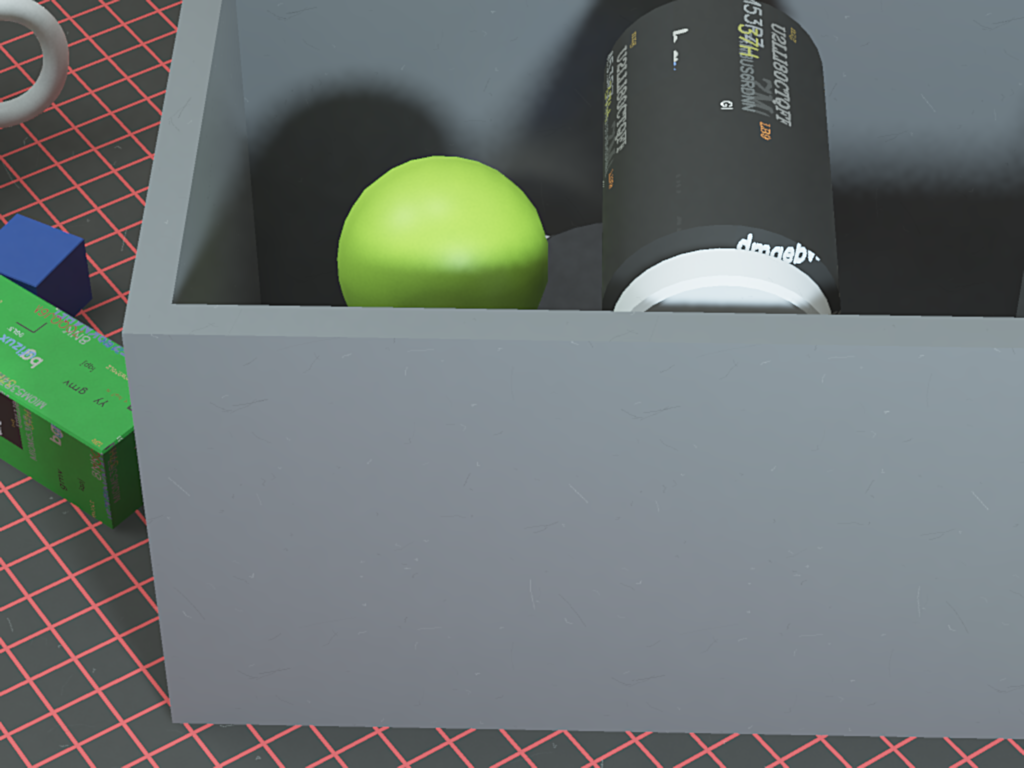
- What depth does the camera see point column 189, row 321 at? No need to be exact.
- 797 millimeters
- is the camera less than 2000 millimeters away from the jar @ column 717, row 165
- yep
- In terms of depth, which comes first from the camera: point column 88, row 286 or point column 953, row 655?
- point column 953, row 655
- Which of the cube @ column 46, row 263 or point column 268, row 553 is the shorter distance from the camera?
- point column 268, row 553
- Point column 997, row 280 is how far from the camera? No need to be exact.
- 1021 millimeters
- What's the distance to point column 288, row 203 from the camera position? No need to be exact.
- 1004 millimeters
